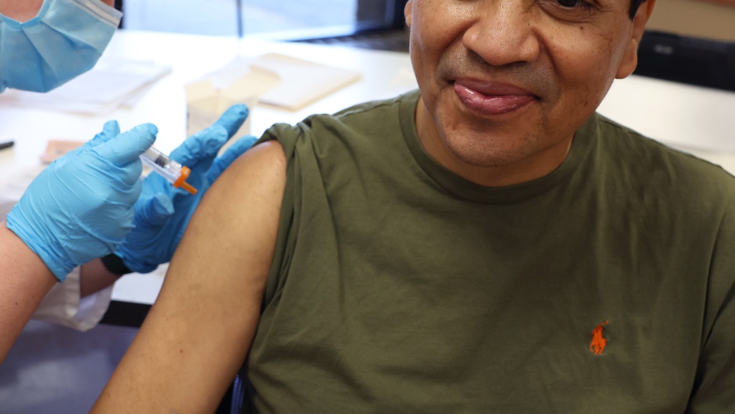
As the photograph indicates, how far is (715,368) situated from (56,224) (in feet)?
2.93

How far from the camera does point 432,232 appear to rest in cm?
111

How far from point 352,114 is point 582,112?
328 millimetres

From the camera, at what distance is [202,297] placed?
108 cm

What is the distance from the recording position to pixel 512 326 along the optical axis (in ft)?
3.62

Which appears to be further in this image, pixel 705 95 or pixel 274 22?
pixel 274 22

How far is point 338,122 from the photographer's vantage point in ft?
3.86

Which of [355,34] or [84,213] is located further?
[355,34]

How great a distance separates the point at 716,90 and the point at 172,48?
1.59 meters

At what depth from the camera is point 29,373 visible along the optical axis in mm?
2460

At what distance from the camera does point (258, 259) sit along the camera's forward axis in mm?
1085

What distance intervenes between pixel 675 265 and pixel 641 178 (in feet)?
0.42

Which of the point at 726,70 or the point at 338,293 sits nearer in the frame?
the point at 338,293

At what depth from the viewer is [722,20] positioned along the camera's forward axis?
4.17 m

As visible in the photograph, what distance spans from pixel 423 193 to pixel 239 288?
10.5 inches

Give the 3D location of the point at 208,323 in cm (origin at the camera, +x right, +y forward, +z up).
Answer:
(-20, 108, -15)

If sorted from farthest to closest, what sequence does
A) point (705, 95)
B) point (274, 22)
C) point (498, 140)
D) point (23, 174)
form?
point (274, 22)
point (705, 95)
point (23, 174)
point (498, 140)

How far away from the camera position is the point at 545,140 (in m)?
1.04

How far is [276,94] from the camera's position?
221 centimetres

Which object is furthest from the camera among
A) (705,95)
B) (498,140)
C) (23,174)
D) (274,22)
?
(274,22)

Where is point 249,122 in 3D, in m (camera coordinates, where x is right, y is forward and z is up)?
(-0.27, 1.95, 0.19)

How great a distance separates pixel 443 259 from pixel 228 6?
14.0 ft

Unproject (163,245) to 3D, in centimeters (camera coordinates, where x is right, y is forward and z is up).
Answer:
(-34, 140, -6)
